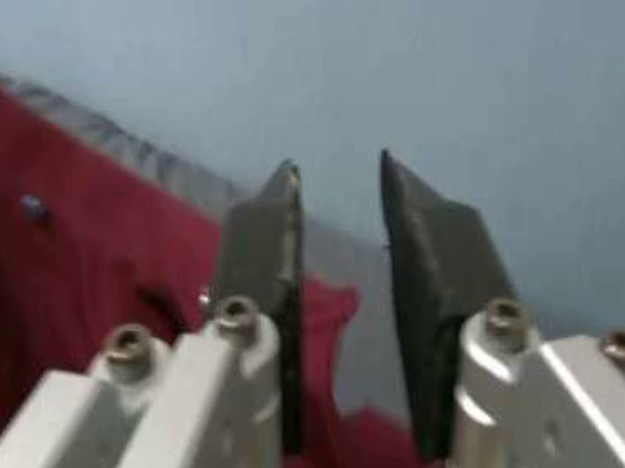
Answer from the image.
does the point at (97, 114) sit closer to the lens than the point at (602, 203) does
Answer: No.
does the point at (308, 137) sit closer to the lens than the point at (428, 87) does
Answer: No.
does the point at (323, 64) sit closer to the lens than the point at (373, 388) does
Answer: No.
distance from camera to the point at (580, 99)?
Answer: 0.486 meters.
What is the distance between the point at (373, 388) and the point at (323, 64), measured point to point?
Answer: 0.277 meters.
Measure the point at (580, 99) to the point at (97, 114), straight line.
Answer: 0.737 meters.
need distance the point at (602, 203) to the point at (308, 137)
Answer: 0.326 meters.
